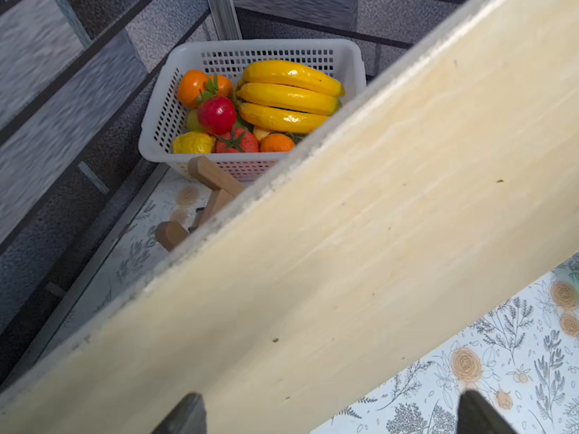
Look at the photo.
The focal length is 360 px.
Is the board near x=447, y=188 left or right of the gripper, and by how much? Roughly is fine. 5 centimeters to the right
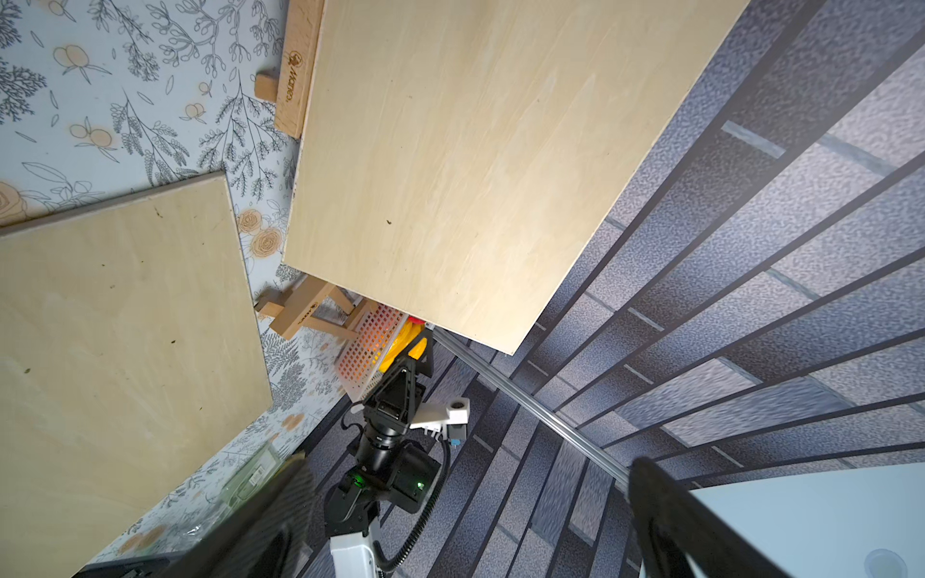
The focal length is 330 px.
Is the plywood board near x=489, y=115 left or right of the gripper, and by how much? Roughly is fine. 2 centimeters to the right
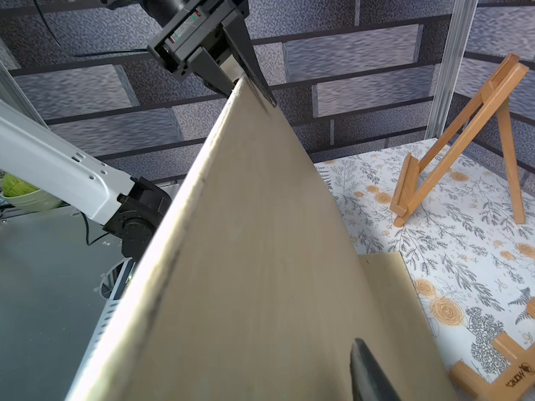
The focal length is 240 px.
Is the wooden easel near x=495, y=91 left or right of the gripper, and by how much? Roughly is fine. 26 centimeters to the right
